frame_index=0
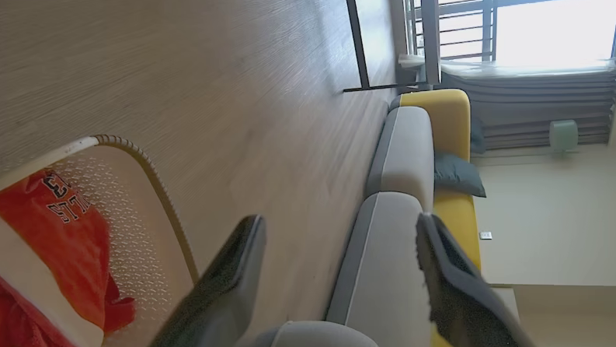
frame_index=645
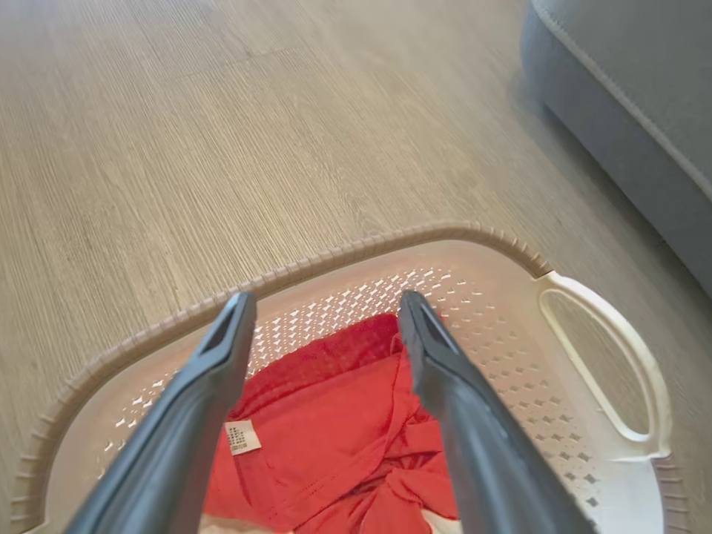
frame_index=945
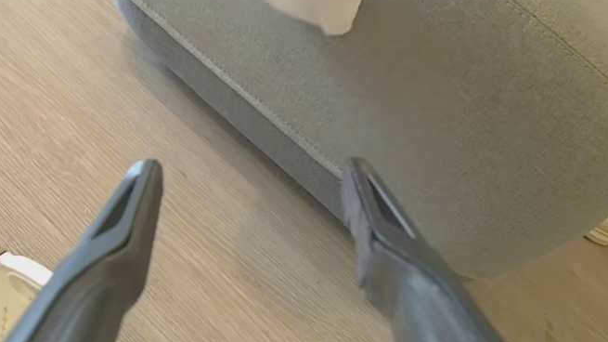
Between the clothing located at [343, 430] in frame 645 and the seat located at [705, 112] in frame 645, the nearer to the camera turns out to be the clothing.
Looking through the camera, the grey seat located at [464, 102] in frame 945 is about 15 inches away.
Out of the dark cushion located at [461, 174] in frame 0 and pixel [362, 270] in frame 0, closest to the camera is pixel [362, 270] in frame 0.
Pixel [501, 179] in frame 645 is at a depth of 18 inches.
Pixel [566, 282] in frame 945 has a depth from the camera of 30 inches.
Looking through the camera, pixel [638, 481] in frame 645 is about 8 inches away.
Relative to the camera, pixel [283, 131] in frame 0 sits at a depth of 46 inches.
